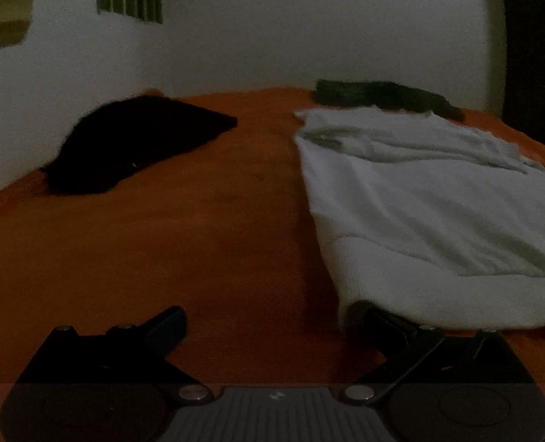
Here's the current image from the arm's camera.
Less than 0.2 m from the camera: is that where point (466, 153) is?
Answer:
No.
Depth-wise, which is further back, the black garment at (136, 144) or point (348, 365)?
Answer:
The black garment at (136, 144).
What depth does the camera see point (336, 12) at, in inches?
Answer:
Roughly 40.3 in.
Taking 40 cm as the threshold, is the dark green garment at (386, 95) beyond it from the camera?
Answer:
Yes.
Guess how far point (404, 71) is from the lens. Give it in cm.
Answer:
Roughly 112.2 cm.
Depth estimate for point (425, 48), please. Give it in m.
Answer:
Roughly 1.057 m.
